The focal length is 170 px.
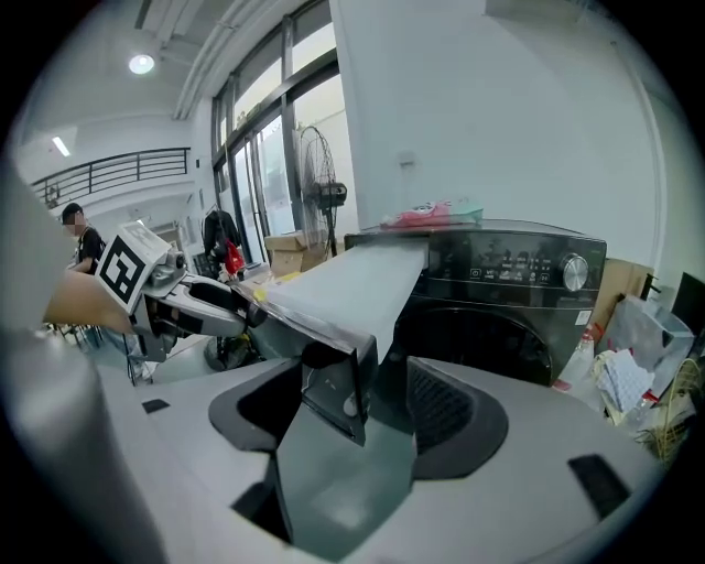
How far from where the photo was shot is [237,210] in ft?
8.22

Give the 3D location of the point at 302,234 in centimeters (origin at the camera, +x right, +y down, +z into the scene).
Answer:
(-39.4, -37.4, 129.6)

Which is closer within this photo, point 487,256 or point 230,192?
point 487,256

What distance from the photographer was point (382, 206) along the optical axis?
104.5cm

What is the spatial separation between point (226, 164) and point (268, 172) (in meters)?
1.51

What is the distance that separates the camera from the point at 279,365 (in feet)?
0.25

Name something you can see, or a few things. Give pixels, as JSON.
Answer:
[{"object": "washing machine", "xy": [507, 297]}]

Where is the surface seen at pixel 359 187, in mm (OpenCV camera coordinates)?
(59, -635, 1058)

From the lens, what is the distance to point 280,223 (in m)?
2.06

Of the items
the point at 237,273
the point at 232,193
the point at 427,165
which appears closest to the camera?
the point at 427,165

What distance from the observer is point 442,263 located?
0.30 m

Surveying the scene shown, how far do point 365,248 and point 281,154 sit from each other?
2.12 m

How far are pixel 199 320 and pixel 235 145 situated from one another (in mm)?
3413

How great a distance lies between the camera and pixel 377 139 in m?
0.88

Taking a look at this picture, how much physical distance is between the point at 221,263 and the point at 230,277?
0.29 meters

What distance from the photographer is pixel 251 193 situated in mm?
2118

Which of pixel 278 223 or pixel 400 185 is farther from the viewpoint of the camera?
pixel 278 223

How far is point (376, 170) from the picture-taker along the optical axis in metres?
0.97
